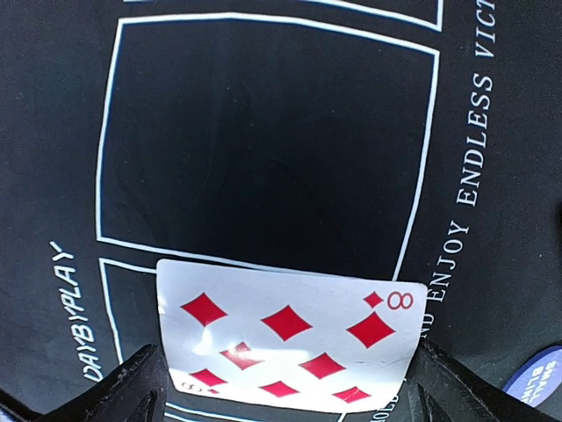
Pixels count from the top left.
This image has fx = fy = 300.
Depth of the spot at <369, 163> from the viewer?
By my estimate, the spot at <369, 163> is 0.077 meters from the camera.
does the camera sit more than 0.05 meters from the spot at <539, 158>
yes
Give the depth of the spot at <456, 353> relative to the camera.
Looking through the camera, the spot at <456, 353> is about 0.092 meters away.
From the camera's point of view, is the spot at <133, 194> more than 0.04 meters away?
yes
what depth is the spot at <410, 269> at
In this image, the depth of the spot at <410, 269> is roughly 0.084 meters.
